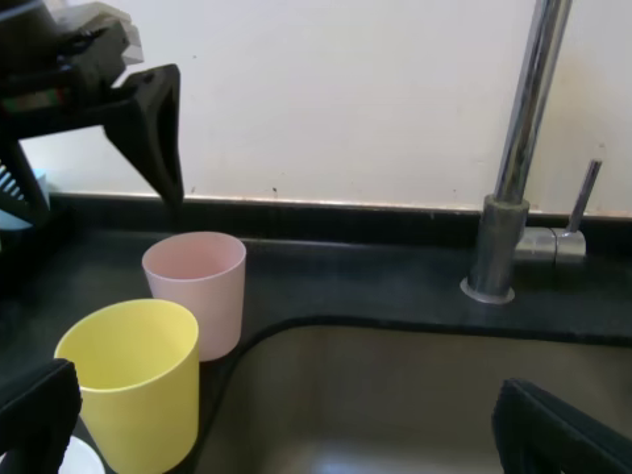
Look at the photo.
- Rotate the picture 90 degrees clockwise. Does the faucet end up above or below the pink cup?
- Below.
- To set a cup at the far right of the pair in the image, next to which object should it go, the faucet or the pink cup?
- The faucet.
